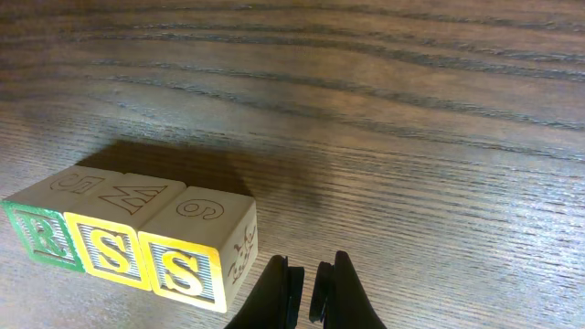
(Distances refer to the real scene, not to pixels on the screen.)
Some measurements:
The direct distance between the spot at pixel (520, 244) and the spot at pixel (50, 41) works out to 0.182 metres.
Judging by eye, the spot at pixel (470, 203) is 0.094 metres from the camera.
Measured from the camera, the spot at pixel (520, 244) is 0.095 metres away.
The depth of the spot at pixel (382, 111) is 0.089 metres.
